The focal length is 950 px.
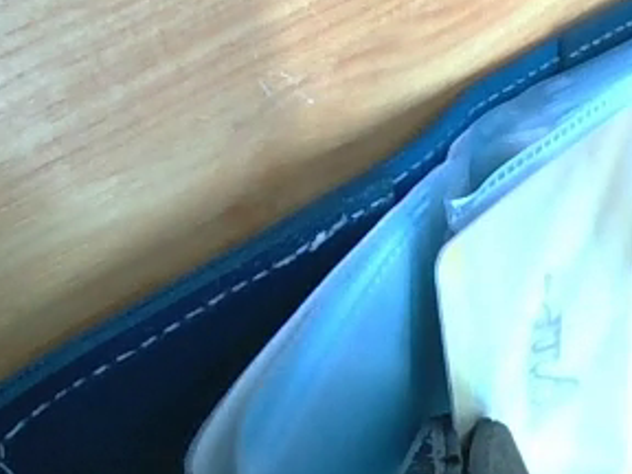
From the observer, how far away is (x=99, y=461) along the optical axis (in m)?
0.113

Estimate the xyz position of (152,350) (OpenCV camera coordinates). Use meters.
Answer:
(-0.018, 0.013, 0.113)

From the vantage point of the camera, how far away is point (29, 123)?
98 millimetres

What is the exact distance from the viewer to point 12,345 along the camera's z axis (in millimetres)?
104

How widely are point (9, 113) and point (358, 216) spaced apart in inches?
1.85

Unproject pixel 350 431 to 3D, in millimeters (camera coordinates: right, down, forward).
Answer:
(5, 28, 134)

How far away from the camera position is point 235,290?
0.118m

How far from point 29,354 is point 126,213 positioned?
18mm

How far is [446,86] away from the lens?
135 mm

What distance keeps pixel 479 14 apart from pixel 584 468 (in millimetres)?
92

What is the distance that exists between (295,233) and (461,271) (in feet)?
0.087

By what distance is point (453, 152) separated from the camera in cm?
13.5

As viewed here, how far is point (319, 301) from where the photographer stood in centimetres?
12.4

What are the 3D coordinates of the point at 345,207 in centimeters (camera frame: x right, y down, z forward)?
(0.4, -0.4, 12.5)

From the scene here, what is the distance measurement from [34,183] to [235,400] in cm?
3.5

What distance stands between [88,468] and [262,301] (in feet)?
0.092

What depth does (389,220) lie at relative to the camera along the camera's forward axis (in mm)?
130

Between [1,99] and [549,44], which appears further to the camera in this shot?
[549,44]

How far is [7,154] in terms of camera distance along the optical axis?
9.7 centimetres
